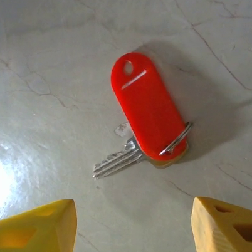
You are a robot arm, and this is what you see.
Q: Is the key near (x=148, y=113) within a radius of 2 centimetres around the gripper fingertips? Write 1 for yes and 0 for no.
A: 0
